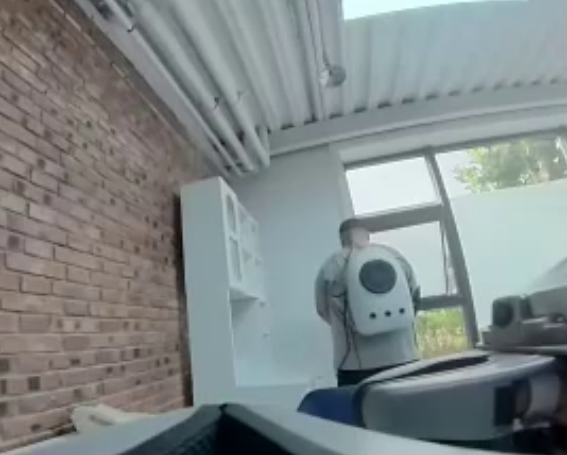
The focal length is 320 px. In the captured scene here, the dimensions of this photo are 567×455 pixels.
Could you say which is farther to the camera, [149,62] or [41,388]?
[149,62]

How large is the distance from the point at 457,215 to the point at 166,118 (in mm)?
2816

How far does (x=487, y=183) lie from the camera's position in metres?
3.220

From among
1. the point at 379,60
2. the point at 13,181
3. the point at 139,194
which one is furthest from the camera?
the point at 379,60

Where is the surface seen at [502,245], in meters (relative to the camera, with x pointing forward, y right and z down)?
(3.048, 2.182, 0.142)

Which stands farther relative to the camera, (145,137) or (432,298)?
(432,298)

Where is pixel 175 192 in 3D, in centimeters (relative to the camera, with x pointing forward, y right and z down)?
(190.2, -65.8, -22.6)

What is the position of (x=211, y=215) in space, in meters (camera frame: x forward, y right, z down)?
(1.783, -0.402, -0.070)

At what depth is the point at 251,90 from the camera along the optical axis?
2.589m

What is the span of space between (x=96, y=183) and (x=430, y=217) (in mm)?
2969

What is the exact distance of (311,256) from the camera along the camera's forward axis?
2889 millimetres

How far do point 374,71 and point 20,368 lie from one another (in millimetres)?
2990

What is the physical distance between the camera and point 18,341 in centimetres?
65.3

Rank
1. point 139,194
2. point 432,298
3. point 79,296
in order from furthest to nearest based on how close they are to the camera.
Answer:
point 432,298
point 139,194
point 79,296

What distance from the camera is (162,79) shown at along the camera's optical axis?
5.778 feet

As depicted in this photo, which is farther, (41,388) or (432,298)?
(432,298)

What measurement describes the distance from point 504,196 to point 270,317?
8.731ft

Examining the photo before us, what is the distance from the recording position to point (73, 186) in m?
1.010

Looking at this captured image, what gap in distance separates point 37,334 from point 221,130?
6.471 ft

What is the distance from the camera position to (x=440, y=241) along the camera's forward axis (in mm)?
3131

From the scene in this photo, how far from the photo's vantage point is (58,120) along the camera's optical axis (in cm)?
97.2

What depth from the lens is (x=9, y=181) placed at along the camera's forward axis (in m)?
0.727

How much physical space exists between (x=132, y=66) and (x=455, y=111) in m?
2.805
